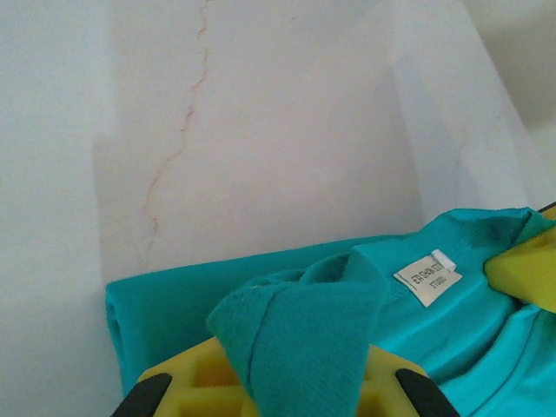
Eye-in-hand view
Quick one: the spot at pixel x=177, y=373 or the spot at pixel x=453, y=177, which is farther out from the camera?
the spot at pixel x=453, y=177
Quick one: the spot at pixel x=248, y=239 or the spot at pixel x=181, y=285, which is farther out from the camera?
the spot at pixel x=248, y=239
Quick one: the spot at pixel x=486, y=18 or the spot at pixel x=318, y=343, which is farther out from the camera?
the spot at pixel x=486, y=18
